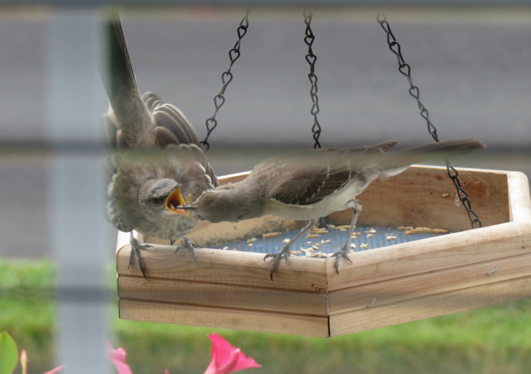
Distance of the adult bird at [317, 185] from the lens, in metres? 0.725 m
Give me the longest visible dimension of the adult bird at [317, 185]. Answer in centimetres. 24.0 cm
